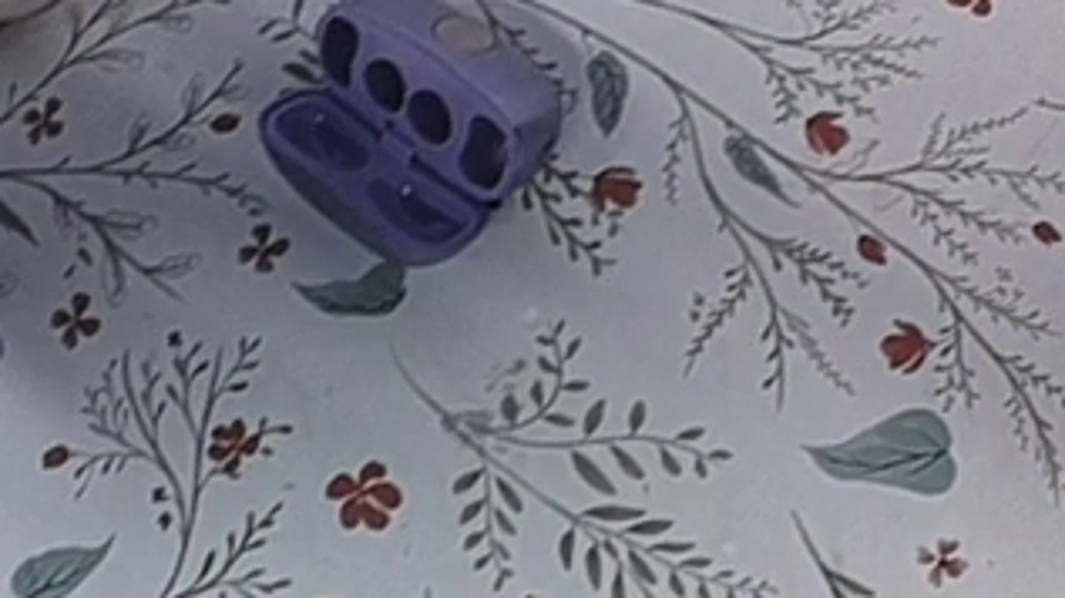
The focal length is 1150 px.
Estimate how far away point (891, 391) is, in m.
0.251
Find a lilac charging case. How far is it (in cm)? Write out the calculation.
Pixel: (428, 122)
Edge pixels: (333, 217), (486, 25)
Size in pixels = sqrt((486 - 333)^2 + (217 - 25)^2) = 246 px
Real size: about 5.7 cm
Distance from the camera = focal length * real size / size in pixels = 1150 * 5.7 / 246 = 26.6 cm
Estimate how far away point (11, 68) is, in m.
0.300
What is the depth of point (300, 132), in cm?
26.1
